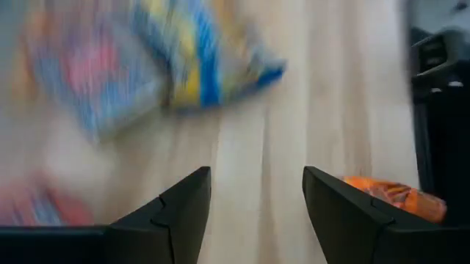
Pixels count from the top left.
how far do I still have to push forward to be even with the orange snack packet near (418, 202)
Options: 3 inches | 6 inches
3 inches
What would it take, sideways and vertically, for the arm to point at the orange snack packet near (418, 202)?
Options: right by 6 inches and up by 3 inches | left by 6 inches and down by 3 inches | left by 6 inches and up by 3 inches | right by 6 inches and down by 3 inches
right by 6 inches and down by 3 inches
